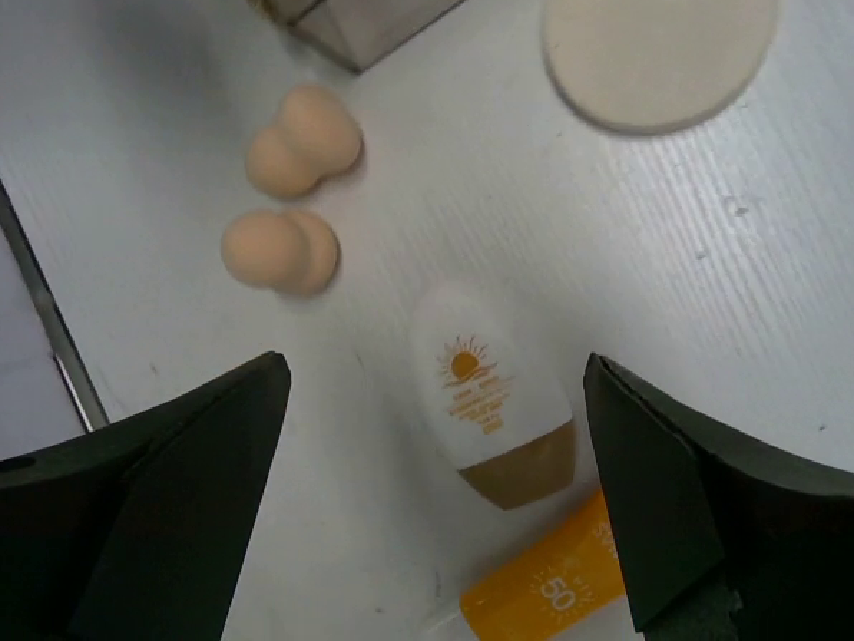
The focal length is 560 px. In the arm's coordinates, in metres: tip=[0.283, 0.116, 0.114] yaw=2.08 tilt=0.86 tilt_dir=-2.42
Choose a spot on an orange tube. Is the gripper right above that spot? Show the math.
Orange tube: pixel (552, 584)
Going straight down, the gripper lands at: (492, 335)
Error right in the image ≈ 0.026 m
Error up in the image ≈ -0.106 m
Image right, in the arm's axes = (cos(yaw), sin(yaw)) = (cos(2.08), sin(2.08)) = (-0.487, 0.873)
Image up, in the arm's axes = (-sin(yaw), cos(yaw)) = (-0.873, -0.487)
Move = error right × image right + error up × image up = 0.026 × (-0.487, 0.873) + (-0.106) × (-0.873, -0.487) = (0.080, 0.074) m
New position = tip + move = (0.283, 0.116) + (0.080, 0.074) = (0.363, 0.190) m
Distance to move = √(0.080² + 0.074²) = 0.109 m
Lined up (within 0.02 m)? 0.109 ≥ 0.02, so no
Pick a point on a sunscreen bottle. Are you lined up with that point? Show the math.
Sunscreen bottle: pixel (480, 412)
Going straight down, the gripper lands at: (492, 335)
Error right in the image ≈ -0.004 m
Error up in the image ≈ -0.032 m
Image right, in the arm's axes = (cos(yaw), sin(yaw)) = (cos(2.08), sin(2.08)) = (-0.487, 0.873)
Image up, in the arm's axes = (-sin(yaw), cos(yaw)) = (-0.873, -0.487)
Move = error right × image right + error up × image up = -0.004 × (-0.487, 0.873) + (-0.032) × (-0.873, -0.487) = (0.030, 0.012) m
New position = tip + move = (0.283, 0.116) + (0.030, 0.012) = (0.313, 0.128) m
Distance to move = √(0.030² + 0.012²) = 0.032 m
Lined up (within 0.02 m)? 0.032 ≥ 0.02, so no
